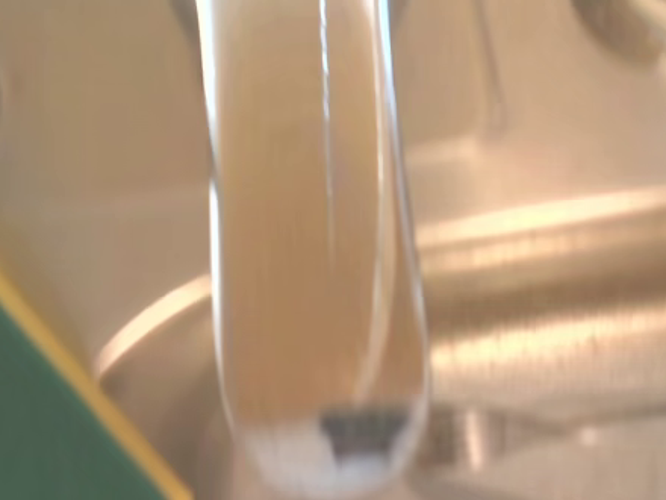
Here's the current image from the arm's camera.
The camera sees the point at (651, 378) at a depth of 44.1 centimetres.
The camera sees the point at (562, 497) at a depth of 42.9 centimetres.
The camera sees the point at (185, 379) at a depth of 43.8 centimetres.
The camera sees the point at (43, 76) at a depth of 44.7 centimetres.
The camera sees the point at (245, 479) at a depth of 43.2 centimetres.
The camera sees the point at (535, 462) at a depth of 43.1 centimetres.
